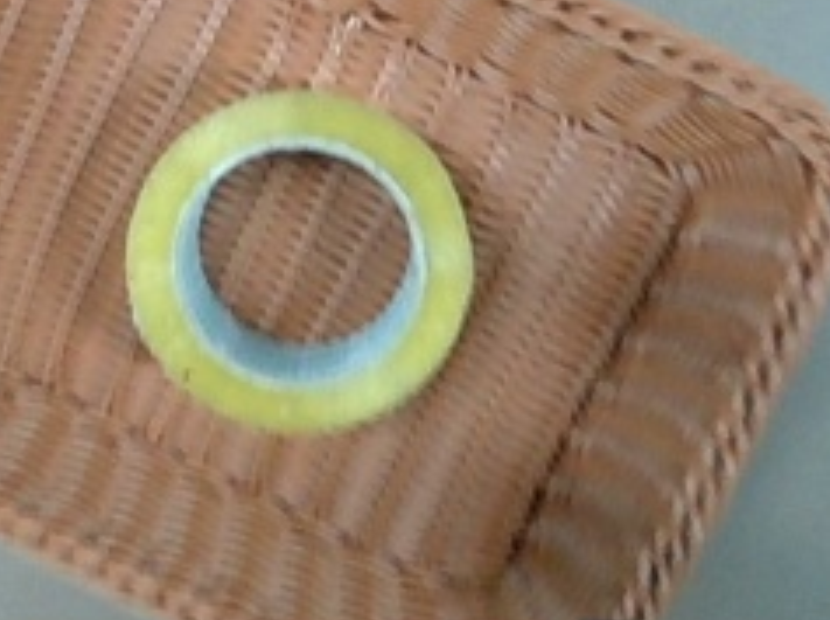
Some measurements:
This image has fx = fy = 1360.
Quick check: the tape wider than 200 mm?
nope

